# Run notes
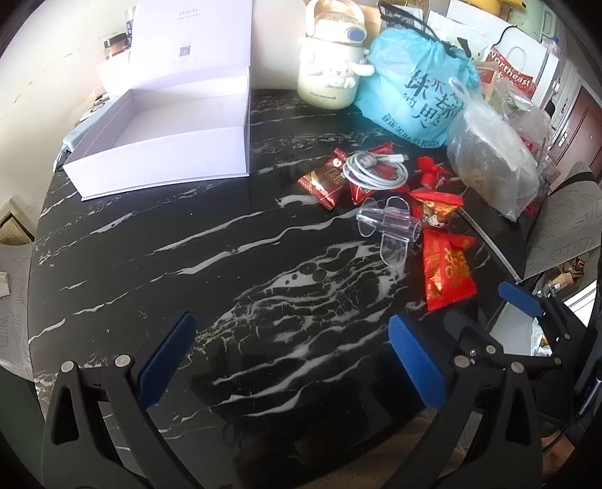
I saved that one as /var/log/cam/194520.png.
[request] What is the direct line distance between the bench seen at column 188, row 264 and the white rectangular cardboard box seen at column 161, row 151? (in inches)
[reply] 4.3
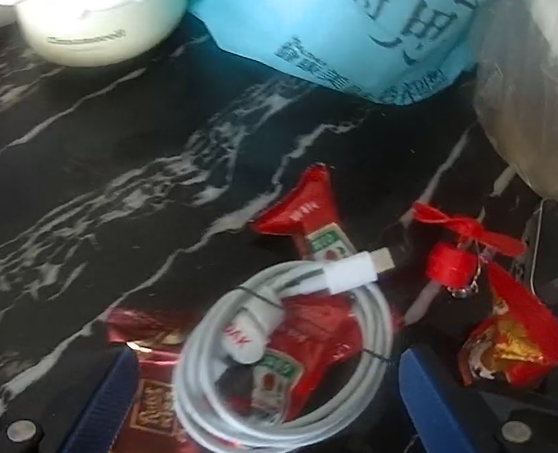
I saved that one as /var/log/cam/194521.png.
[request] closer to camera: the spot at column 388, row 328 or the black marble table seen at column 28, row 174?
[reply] spot at column 388, row 328
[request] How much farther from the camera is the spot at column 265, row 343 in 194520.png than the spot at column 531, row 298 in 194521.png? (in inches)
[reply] 0.9
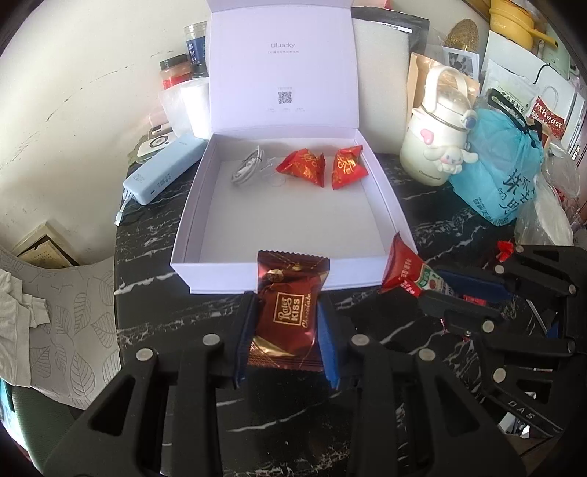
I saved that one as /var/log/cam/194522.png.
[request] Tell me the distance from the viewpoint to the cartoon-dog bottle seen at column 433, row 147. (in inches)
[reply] 9.7
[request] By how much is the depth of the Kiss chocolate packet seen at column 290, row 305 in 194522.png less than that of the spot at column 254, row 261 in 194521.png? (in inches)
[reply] 1.9
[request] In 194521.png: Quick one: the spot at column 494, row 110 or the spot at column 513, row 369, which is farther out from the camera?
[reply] spot at column 494, row 110
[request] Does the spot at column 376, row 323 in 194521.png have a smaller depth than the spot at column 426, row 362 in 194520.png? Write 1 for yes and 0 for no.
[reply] 0
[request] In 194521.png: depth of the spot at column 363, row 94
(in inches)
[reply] 8.0
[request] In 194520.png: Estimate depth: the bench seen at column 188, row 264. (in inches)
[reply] 6.8
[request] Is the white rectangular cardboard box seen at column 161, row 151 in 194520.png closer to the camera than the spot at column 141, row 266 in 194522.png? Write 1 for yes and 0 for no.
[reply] 1
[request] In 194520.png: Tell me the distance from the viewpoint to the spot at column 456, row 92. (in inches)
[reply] 7.7
